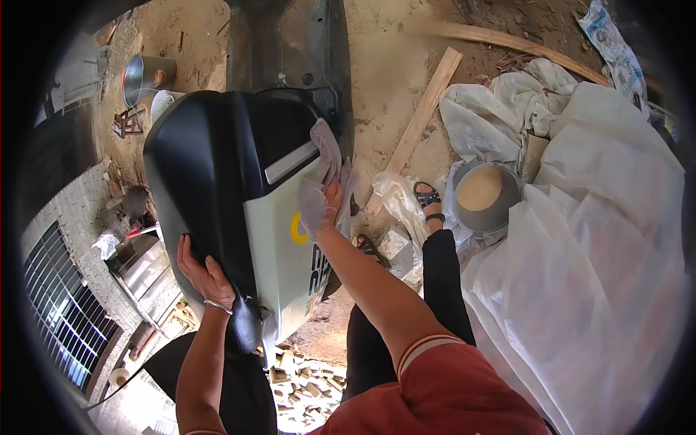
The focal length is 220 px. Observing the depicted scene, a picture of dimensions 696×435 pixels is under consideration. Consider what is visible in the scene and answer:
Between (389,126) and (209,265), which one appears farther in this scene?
(389,126)

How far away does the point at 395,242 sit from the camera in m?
1.039

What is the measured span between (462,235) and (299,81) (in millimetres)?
906

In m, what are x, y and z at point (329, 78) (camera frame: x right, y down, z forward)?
(-0.075, -0.350, 0.454)

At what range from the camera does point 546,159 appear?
564mm

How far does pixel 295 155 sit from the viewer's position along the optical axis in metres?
0.426

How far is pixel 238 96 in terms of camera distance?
33.8cm

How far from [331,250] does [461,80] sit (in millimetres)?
786

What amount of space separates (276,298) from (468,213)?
0.808 metres

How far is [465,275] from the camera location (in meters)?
0.933

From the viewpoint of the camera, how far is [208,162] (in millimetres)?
303

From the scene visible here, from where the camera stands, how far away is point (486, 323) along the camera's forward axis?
27.44 inches

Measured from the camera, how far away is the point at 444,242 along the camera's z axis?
2.484 ft

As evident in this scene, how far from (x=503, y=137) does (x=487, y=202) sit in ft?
0.966

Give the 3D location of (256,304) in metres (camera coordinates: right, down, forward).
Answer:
(-0.223, 0.174, 0.416)

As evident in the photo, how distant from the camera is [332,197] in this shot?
47.5 centimetres

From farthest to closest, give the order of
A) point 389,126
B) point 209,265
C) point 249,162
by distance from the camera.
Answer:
point 389,126, point 249,162, point 209,265

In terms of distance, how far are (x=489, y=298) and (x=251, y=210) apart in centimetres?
72.4

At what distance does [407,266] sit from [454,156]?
554mm

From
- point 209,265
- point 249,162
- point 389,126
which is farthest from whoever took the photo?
point 389,126

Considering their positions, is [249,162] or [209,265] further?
[249,162]

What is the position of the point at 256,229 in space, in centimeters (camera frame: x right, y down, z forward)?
(-19.2, 1.2, 38.0)

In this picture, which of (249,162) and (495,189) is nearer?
(249,162)
